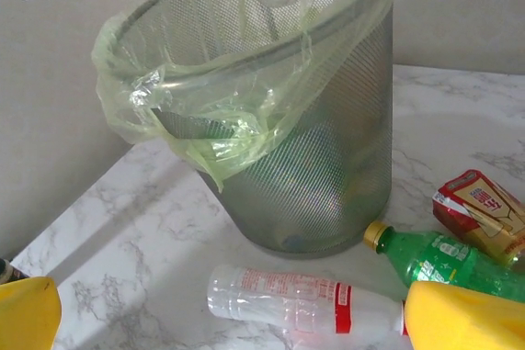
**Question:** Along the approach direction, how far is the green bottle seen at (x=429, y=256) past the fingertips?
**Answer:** Around 19 cm.

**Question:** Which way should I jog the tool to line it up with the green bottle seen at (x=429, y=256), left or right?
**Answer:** Right.

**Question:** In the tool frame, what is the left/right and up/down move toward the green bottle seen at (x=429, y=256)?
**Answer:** 18 cm to the right, then 14 cm down.

